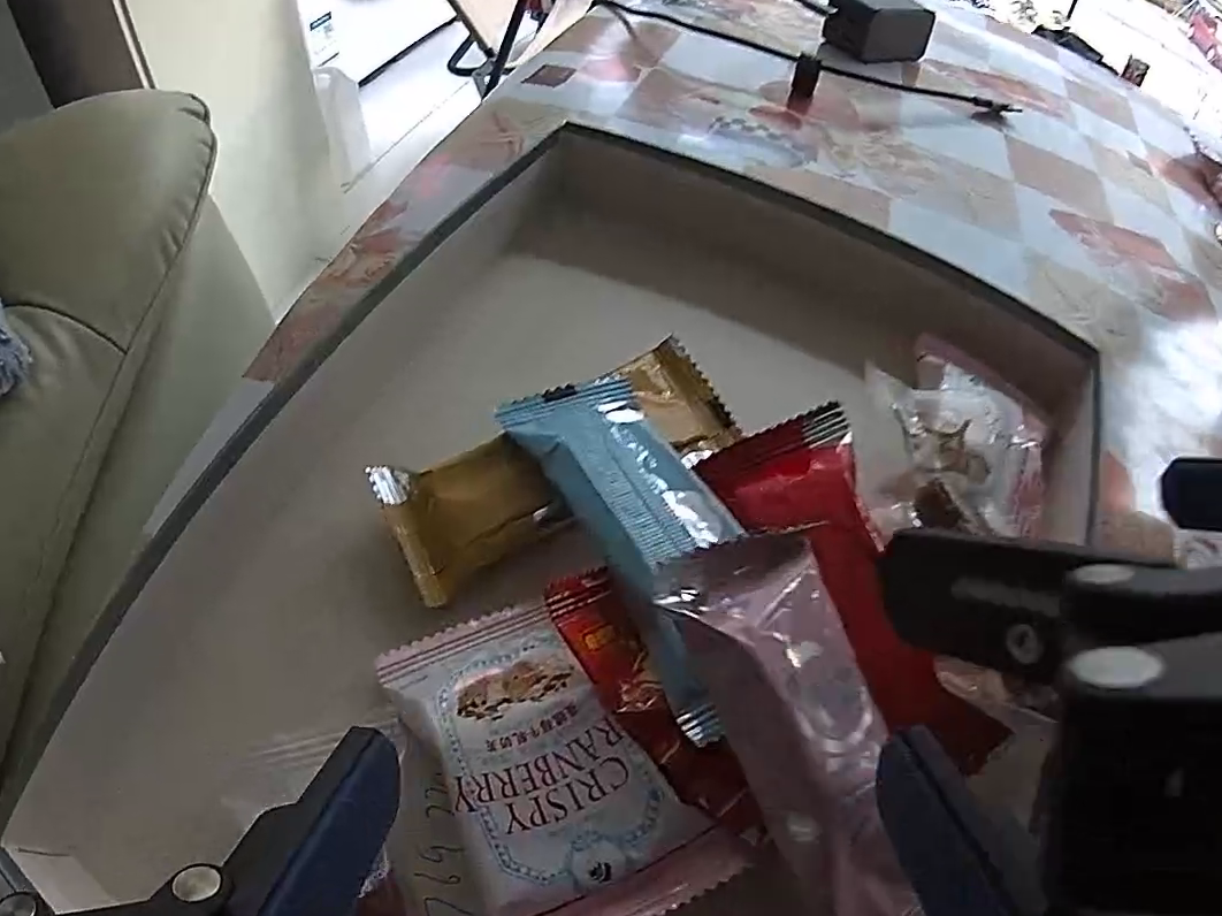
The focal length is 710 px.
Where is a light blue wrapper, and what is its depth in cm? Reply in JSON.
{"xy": [625, 485], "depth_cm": 15.2}
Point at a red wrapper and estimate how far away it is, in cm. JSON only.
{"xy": [586, 609], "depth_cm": 14.0}
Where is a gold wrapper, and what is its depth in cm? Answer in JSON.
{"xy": [458, 516], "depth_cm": 16.6}
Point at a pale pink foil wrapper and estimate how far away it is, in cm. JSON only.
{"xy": [758, 625], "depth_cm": 12.3}
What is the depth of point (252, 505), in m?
0.165
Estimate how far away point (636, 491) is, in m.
0.151
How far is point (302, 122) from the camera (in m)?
0.786
